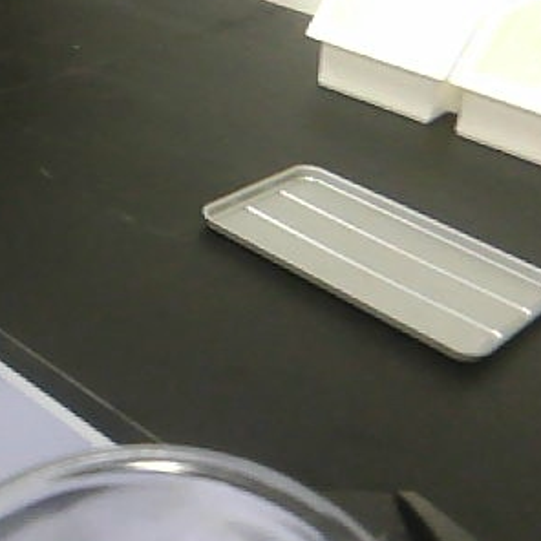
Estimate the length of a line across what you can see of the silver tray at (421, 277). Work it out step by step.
Physical size ≈ 23.9 cm
Endpoints: (236, 191), (524, 325)
Size in the image = √((524 − 236)² + (325 − 191)²) = 318 px
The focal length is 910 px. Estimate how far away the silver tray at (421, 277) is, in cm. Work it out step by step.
Distance from the camera = focal length × physical size / size in the image = 910 × 23.9 / 318 = 68.4 cm
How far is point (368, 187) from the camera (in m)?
0.775
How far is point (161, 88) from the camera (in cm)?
93.7
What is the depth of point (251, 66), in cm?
100.0
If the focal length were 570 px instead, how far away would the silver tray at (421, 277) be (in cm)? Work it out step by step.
Distance from the camera = focal length × physical size / size in the image = 570 × 23.9 / 318 = 42.8 cm
